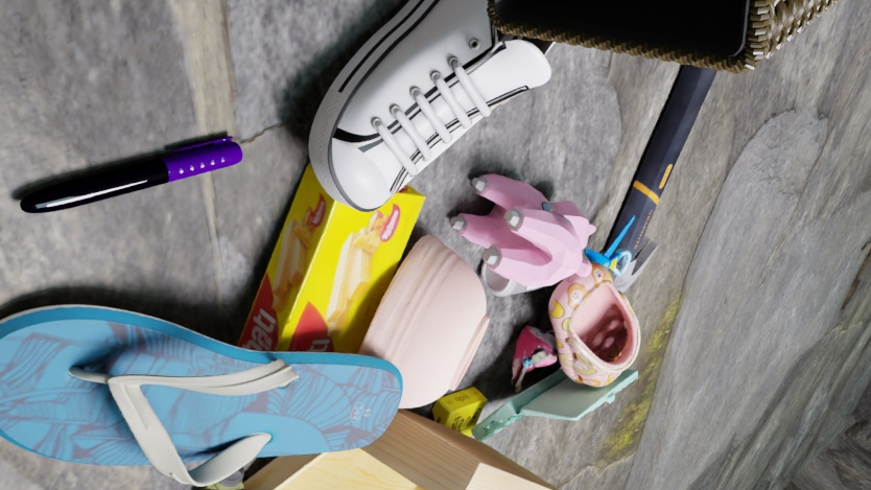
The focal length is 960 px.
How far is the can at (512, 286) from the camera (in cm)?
94.5
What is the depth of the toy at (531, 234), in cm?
85.6
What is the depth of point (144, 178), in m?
0.553
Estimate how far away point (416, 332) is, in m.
0.752
